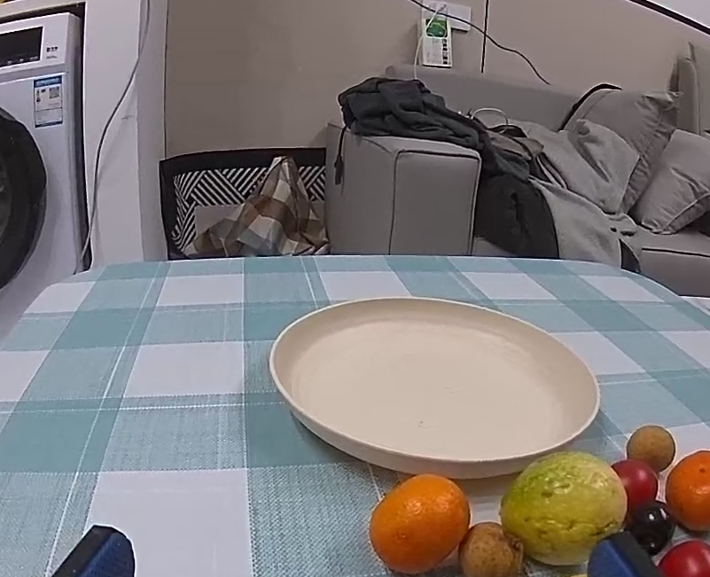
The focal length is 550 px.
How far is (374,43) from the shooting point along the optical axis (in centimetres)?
171.9

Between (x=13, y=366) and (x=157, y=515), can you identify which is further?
(x=13, y=366)

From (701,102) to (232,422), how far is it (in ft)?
8.018

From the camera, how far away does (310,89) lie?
5.678 ft

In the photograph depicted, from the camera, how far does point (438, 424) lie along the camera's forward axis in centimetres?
29.8

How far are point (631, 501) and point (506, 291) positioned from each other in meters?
0.330

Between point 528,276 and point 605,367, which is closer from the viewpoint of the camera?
point 605,367

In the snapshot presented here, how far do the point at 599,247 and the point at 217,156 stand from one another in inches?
45.96

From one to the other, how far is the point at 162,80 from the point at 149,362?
1.451 meters

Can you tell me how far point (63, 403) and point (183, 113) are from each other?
1559 millimetres

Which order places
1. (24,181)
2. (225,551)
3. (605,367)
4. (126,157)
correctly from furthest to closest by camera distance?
(126,157), (24,181), (605,367), (225,551)

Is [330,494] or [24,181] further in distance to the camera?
[24,181]

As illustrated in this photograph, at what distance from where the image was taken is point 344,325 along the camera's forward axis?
389mm

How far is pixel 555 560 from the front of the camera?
7.44 inches

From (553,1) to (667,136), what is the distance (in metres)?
0.747

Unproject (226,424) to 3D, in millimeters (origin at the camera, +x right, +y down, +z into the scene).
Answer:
(-72, 75, 293)

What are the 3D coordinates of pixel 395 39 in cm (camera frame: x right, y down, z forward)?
(13.4, -85.7, 172.5)

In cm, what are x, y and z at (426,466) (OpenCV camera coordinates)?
(3.2, 7.9, 23.3)

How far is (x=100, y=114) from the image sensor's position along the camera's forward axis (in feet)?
3.607

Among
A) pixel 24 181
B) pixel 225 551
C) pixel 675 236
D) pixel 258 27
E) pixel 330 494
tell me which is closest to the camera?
pixel 225 551

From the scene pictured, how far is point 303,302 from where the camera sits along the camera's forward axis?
471 mm

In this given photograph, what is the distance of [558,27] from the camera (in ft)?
5.981

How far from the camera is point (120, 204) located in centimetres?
119.0
